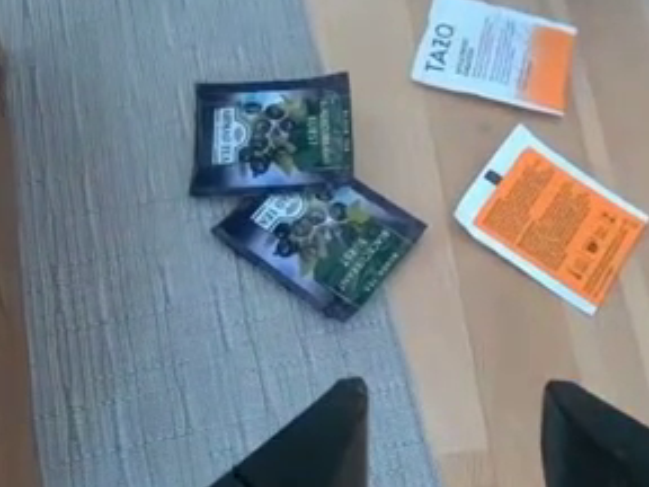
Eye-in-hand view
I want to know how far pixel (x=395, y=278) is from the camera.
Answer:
33.4cm.
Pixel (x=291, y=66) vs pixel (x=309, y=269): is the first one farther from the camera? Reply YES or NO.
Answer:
YES.
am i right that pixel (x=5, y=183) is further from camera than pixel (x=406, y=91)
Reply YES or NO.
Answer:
NO.
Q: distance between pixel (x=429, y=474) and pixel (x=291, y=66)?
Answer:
It comes to 21.5cm.
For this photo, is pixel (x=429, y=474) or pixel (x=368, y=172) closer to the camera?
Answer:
Pixel (x=429, y=474) is nearer the lens.
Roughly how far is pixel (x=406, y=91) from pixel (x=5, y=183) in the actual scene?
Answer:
That's roughly 19.5cm.
